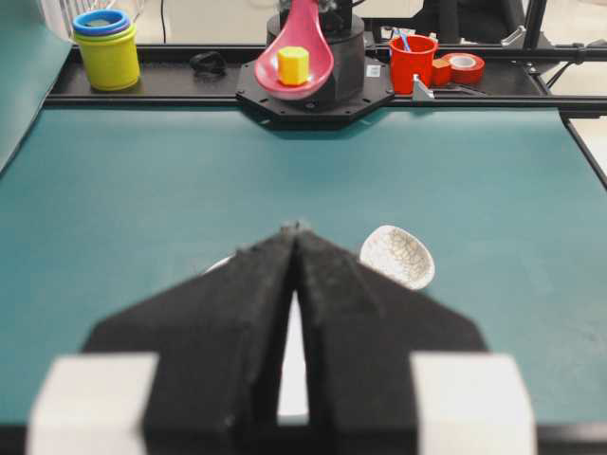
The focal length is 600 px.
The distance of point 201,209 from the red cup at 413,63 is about 35.8 centimeters.
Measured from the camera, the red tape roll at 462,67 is 81.3 centimeters away.
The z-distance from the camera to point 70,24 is 86.1 centimeters.
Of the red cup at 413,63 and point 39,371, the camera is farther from the red cup at 413,63.
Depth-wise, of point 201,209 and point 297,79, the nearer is point 201,209.
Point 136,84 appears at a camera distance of 80.7 centimeters.
